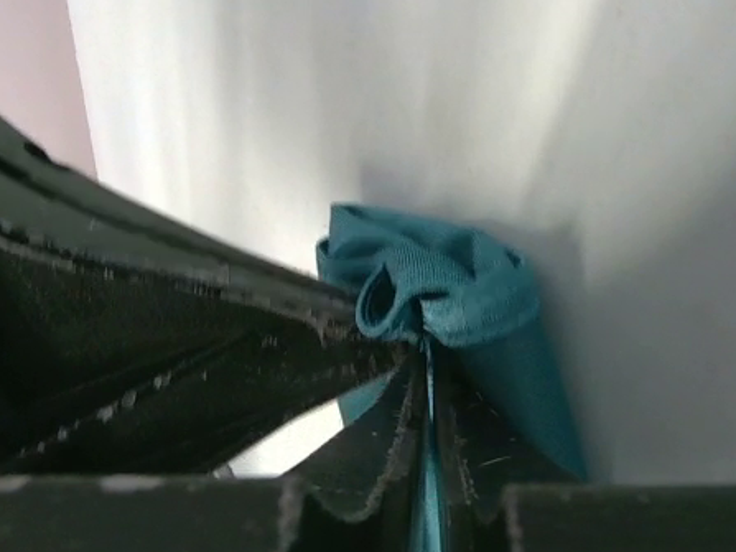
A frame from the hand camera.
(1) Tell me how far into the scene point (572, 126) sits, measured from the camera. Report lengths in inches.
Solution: From the viewpoint of this photo, point (572, 126) is 4.2 in away.
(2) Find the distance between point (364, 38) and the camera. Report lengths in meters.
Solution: Along the camera's viewing axis, point (364, 38) is 0.156 m out.
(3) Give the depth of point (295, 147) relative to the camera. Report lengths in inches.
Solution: The distance between the lens and point (295, 147) is 8.1 in.
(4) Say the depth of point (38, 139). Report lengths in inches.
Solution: The z-distance from the camera to point (38, 139) is 20.0 in.
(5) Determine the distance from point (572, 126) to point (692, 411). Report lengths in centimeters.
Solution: Straight-line distance, point (572, 126) to point (692, 411): 5.2 cm.
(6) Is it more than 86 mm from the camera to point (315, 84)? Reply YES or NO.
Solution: YES.
